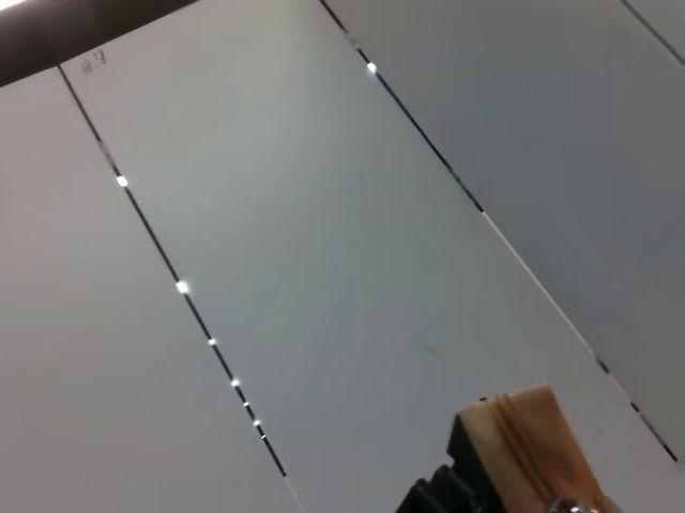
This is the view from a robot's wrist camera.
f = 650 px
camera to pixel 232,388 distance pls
Depth: 83 cm.
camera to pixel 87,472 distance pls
Depth: 78 cm.
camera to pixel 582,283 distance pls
Depth: 81 cm.
